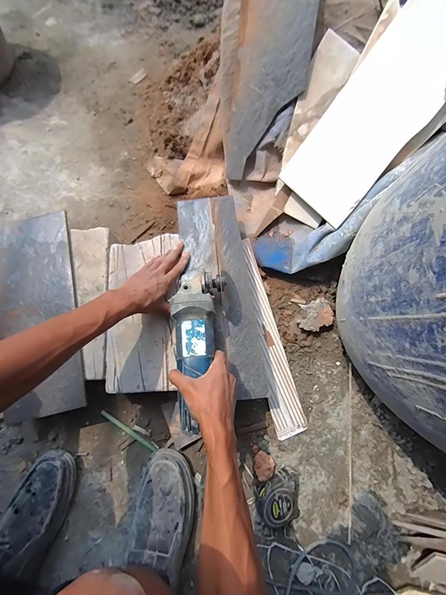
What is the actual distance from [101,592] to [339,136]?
652 mm

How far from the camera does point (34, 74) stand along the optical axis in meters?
0.90

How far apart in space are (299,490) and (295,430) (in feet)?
0.32

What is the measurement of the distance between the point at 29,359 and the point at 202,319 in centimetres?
22.8

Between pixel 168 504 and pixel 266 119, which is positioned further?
pixel 266 119

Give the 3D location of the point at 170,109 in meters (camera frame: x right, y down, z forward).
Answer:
(-0.134, -0.483, 0.687)

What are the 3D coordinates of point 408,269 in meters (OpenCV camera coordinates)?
(0.182, -0.028, 0.262)

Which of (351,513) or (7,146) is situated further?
(7,146)

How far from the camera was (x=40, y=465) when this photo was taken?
0.48m

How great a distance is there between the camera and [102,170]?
27.90 inches

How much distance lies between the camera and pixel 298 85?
0.52 meters

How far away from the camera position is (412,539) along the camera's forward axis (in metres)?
0.43

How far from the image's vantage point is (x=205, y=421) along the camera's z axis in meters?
0.35

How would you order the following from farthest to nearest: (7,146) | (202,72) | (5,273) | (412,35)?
1. (7,146)
2. (202,72)
3. (5,273)
4. (412,35)

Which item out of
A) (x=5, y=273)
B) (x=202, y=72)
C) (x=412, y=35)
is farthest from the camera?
(x=202, y=72)

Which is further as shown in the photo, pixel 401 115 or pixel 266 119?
pixel 266 119

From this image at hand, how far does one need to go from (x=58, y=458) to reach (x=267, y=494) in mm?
375

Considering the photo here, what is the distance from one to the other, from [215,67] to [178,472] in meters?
0.80

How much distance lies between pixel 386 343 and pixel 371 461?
301mm

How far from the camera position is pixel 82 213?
2.169 ft

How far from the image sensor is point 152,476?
1.529 feet

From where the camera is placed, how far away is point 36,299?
0.52 meters

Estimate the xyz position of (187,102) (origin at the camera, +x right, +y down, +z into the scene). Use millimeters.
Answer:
(-86, -476, 655)
